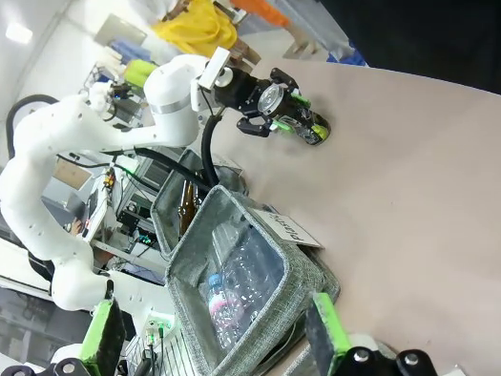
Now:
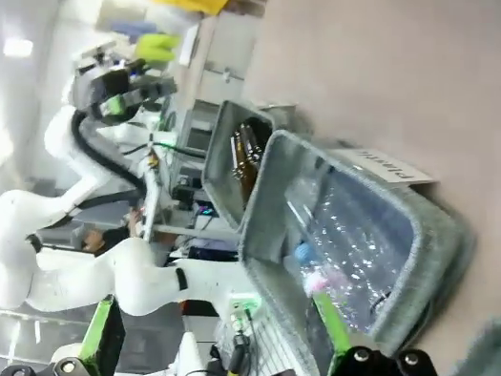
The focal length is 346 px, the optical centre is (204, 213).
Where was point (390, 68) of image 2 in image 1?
[317, 159]
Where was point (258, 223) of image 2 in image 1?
[186, 251]
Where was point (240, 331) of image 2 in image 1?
[151, 346]
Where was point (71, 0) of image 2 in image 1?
[82, 4]
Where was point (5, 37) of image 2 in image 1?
[8, 21]
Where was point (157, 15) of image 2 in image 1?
[155, 46]
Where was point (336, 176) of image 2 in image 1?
[252, 229]
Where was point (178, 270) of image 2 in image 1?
[109, 281]
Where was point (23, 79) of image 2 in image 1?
[13, 65]
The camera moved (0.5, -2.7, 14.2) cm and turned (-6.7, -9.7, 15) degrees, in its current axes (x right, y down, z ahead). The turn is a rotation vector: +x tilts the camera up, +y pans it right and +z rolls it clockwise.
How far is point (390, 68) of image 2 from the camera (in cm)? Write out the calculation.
Same point in image 1: (317, 159)
Lens distortion: too large to triangulate
Depth by eye ≈ 38.8 cm
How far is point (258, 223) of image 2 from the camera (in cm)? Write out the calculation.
Same point in image 1: (186, 251)
Lens distortion: small
Corrected for the turn = (186, 251) rotated by (6.7, 9.7, -15) degrees = (249, 207)
Parallax in y = 207 − 223 = -16 px
Pixels from centre = 207 − 213 = -6 px
Depth = (focal length × move down − pixels from centre × move ahead) ÷ parallax = (346 × (-2.7) − (-6) × 14.2) ÷ (-16) = (-934.2 − (-85.2)) ÷ (-16) = -849 ÷ (-16) = 53.1 cm
